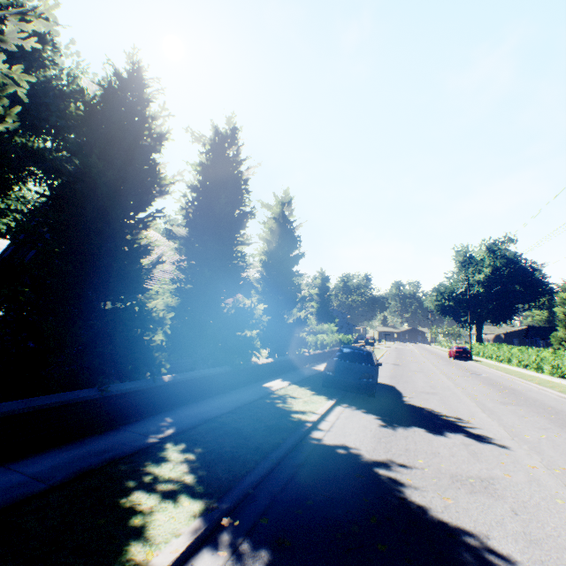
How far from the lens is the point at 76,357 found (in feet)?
21.1

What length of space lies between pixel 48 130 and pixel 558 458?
17.9m

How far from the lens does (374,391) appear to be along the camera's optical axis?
33.0 ft

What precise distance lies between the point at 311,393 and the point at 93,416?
651 cm

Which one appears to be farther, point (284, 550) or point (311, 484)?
point (311, 484)

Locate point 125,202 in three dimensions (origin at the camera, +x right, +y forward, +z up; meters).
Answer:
(-4.01, 7.19, 2.03)

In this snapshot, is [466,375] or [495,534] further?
[466,375]

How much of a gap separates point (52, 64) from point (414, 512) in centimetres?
1507

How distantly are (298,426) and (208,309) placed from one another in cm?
579

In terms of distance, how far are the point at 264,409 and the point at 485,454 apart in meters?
4.87

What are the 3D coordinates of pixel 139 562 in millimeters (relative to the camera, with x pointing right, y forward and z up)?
(-1277, 2516, -2480)

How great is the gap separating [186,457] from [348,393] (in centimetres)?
757

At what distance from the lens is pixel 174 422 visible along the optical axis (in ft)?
20.0

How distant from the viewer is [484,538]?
3.27 m

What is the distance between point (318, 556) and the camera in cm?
285

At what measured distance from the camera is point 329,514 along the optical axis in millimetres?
3529

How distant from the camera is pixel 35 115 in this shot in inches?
364

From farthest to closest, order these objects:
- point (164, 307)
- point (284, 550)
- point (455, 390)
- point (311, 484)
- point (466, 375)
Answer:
point (466, 375)
point (455, 390)
point (164, 307)
point (311, 484)
point (284, 550)

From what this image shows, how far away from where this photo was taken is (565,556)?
3.06 metres

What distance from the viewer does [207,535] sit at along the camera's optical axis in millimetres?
3004

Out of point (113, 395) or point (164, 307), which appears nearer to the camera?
point (113, 395)

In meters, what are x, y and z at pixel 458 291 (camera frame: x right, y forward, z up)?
(35.44, 57.12, -1.70)

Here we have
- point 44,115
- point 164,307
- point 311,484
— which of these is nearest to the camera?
point 311,484
